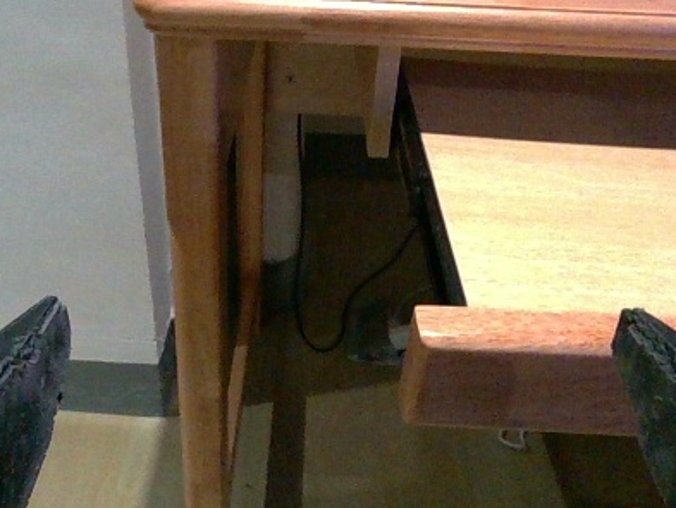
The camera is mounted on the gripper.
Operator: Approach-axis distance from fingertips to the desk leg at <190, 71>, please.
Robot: 312 millimeters
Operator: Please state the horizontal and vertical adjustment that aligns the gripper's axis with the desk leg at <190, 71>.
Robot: left: 61 millimeters / down: 77 millimeters
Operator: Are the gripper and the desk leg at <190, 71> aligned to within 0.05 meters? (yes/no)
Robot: no
